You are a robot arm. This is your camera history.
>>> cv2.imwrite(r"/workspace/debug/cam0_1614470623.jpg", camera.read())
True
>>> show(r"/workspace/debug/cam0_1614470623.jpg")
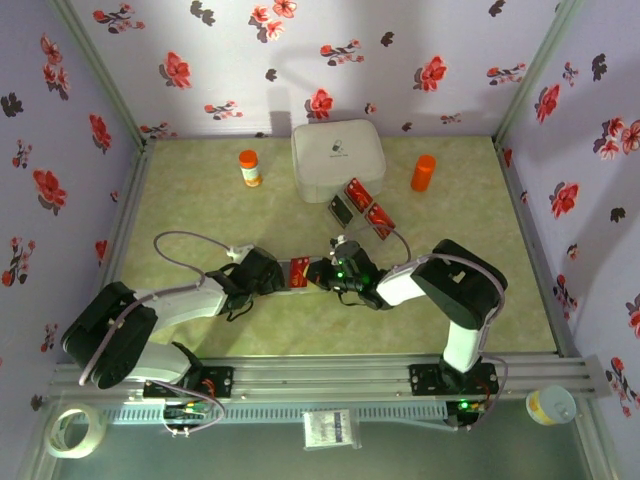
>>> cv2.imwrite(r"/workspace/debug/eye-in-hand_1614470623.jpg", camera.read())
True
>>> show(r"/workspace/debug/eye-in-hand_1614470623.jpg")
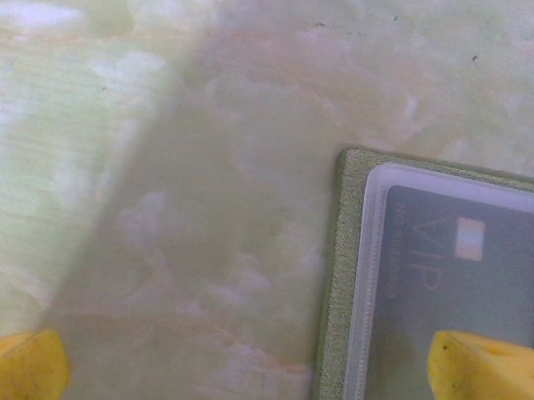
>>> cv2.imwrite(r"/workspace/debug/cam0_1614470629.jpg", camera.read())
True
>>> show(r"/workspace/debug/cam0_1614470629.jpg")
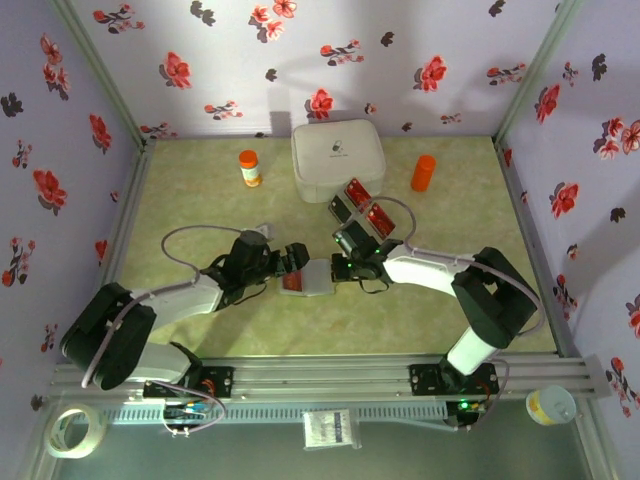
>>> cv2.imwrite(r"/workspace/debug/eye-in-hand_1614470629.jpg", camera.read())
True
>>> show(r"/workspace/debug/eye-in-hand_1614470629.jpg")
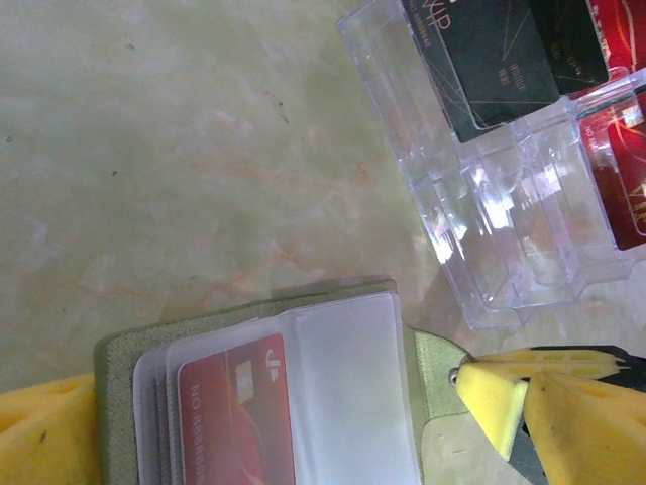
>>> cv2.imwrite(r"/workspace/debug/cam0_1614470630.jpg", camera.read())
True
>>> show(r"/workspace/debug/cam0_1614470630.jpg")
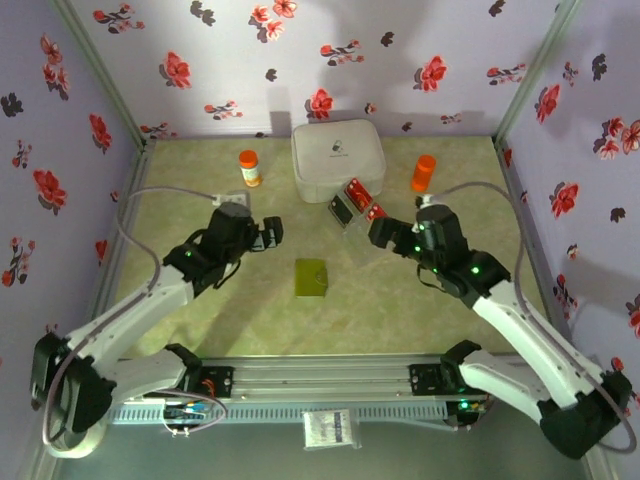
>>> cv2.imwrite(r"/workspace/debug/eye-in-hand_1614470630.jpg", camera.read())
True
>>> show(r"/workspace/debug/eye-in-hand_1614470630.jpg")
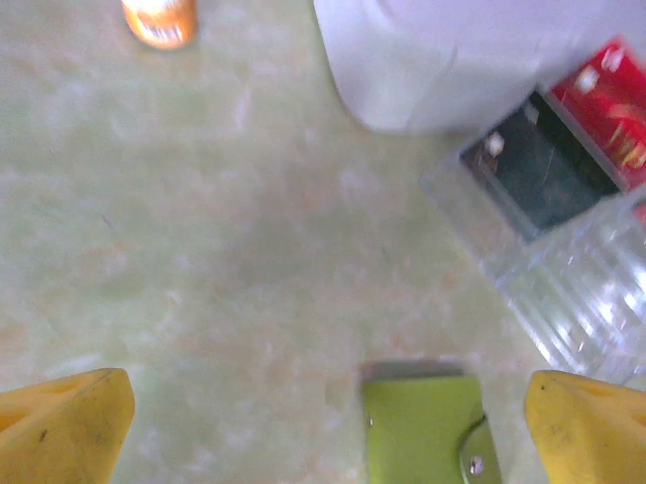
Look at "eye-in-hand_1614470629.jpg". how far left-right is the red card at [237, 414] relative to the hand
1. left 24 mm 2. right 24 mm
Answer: 1
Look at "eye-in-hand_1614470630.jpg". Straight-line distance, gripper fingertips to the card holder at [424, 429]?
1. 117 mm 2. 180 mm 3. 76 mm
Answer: 2
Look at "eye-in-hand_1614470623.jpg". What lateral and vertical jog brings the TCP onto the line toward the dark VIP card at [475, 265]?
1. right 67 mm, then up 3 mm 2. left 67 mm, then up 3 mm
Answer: 1
